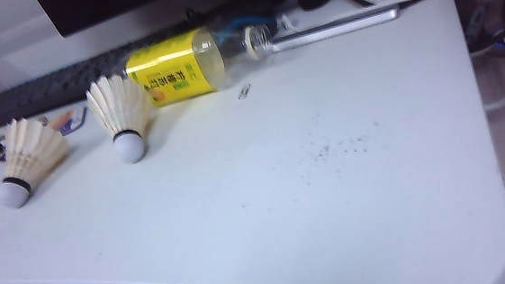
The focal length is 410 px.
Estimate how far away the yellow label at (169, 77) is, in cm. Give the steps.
Actual span: about 6.2 cm
Edge pixels: (160, 42), (176, 100)
Span in the image = sqrt((176 - 160)^2 + (100 - 42)^2) = 60 px
Depth = focal length * actual span / span in the image = 410 * 6.2 / 60 = 42.4 cm
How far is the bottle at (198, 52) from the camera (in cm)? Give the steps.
Actual span: about 6.1 cm
Edge pixels: (192, 31), (209, 91)
Span in the image = sqrt((209 - 192)^2 + (91 - 31)^2) = 62 px
Depth = focal length * actual span / span in the image = 410 * 6.1 / 62 = 40.3 cm
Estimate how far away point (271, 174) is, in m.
0.284
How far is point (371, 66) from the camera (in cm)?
34.2
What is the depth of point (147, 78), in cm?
43.9
